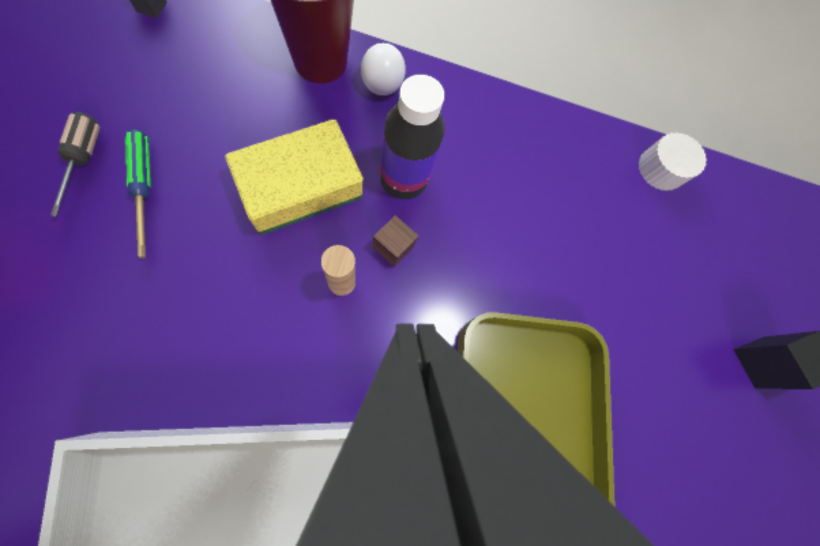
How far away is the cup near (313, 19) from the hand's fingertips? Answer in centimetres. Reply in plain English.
Distance is 30.3 centimeters.
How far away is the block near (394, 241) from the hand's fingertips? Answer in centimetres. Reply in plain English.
Distance is 20.0 centimeters.
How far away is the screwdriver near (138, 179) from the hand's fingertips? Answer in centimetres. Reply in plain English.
Distance is 32.0 centimeters.
